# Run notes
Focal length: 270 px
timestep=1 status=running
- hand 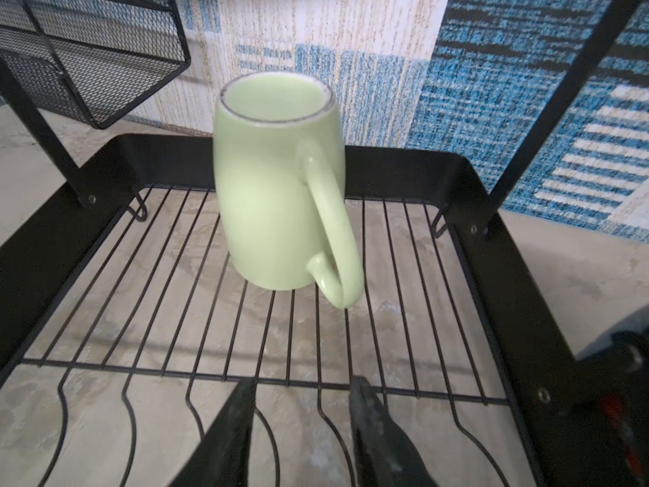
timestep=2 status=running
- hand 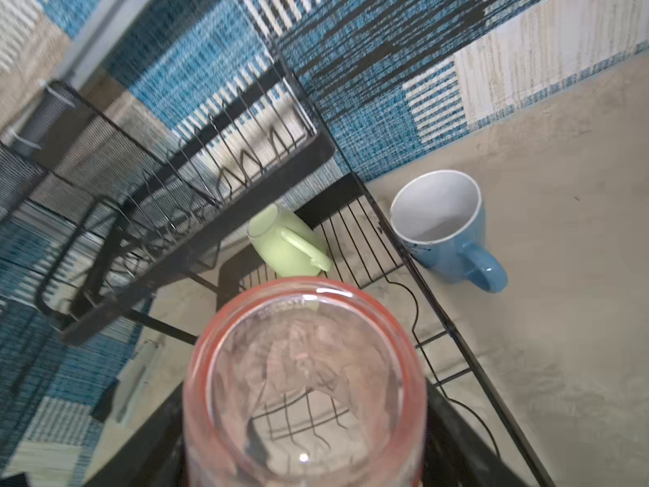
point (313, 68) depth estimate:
0.393 metres
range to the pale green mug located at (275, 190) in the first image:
0.143 metres
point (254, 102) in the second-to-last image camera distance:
0.135 metres
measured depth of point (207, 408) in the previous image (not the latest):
0.158 metres
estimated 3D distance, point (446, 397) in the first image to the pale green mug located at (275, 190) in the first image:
0.149 metres
